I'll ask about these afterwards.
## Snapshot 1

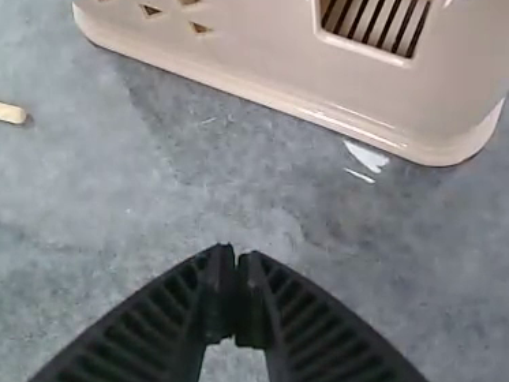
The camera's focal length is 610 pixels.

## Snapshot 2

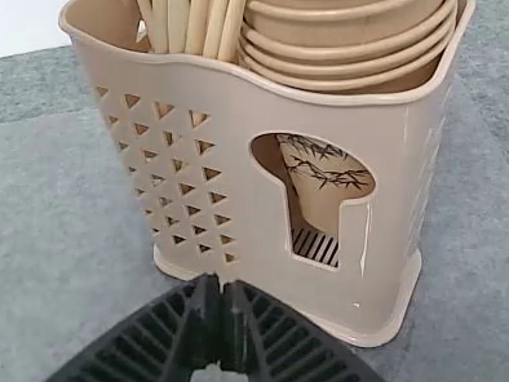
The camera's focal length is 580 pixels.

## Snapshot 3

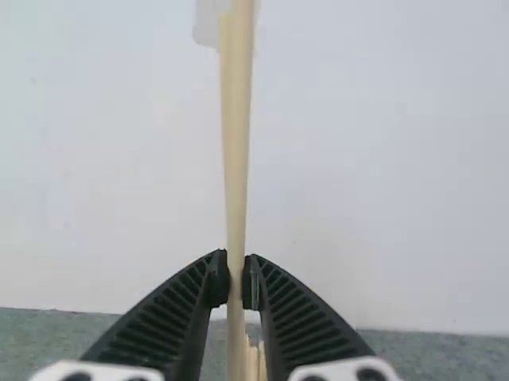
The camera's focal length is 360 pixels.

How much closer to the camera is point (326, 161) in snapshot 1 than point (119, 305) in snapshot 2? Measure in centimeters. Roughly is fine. 13
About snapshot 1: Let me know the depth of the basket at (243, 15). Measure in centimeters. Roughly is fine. 15
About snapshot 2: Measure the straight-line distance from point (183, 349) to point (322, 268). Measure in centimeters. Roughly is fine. 17
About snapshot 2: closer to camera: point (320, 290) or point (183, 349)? point (183, 349)
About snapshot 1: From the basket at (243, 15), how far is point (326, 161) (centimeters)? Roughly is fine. 6
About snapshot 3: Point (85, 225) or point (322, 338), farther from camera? point (85, 225)
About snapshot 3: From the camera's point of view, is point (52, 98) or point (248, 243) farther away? point (248, 243)
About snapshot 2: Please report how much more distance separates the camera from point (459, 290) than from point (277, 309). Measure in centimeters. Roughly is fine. 19
